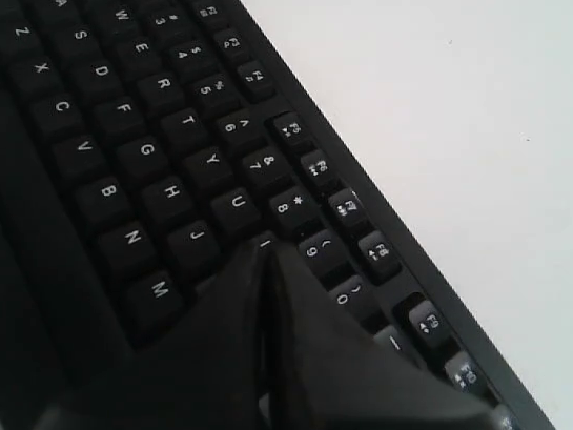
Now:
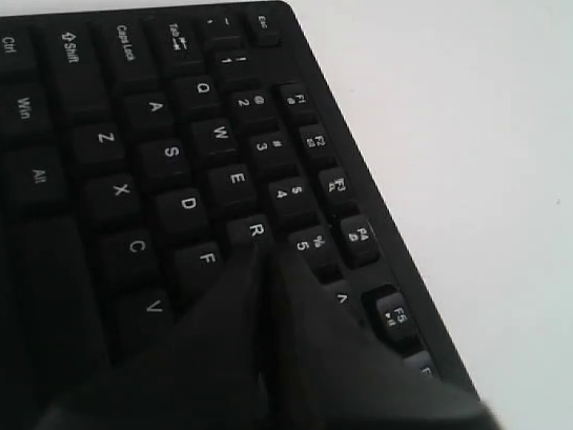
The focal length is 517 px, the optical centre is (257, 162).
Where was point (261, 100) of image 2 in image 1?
out of view
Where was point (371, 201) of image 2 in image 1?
[264, 50]
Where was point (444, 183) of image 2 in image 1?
[342, 40]
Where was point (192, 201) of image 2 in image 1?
[105, 68]
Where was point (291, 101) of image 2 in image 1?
out of view
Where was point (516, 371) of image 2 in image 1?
[420, 172]
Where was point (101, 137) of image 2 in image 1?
[17, 31]
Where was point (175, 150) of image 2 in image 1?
[83, 33]
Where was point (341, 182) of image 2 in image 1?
[234, 38]
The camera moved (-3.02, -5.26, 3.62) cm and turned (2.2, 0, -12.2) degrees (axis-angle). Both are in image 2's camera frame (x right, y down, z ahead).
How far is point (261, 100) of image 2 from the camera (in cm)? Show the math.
Same point in image 1: out of view, so can't triangulate
Depth ≈ 19.4 cm
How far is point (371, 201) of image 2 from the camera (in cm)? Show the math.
Same point in image 1: (264, 50)
Lens distortion: small
Without the rotation = (264, 50) rotated by (-2.2, 0, 12.2) degrees = (285, 74)
Parallax in y = 74 - 201 = -127 px
Pixels from centre = 74 - 162 = -88 px
Depth = (focal length · move down - pixels from centre · move ahead) / parallax = (517 · (-5.26) - (-88) · 3.62) / (-127) = (-2719.42 - (-318.56)) / (-127) = -2400.86 / (-127) = 18.9 cm
